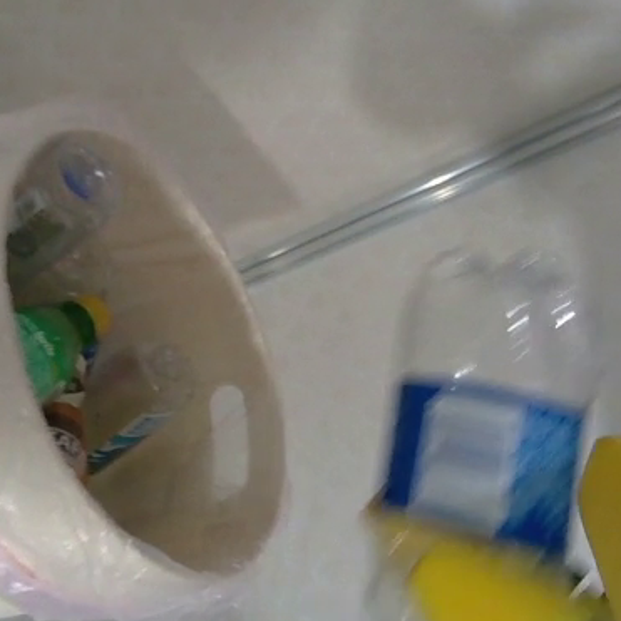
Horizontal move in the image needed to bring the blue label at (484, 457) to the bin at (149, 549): left.
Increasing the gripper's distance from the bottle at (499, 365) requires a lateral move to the left.
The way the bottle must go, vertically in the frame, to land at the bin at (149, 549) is down.
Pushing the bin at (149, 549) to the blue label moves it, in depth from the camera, closer
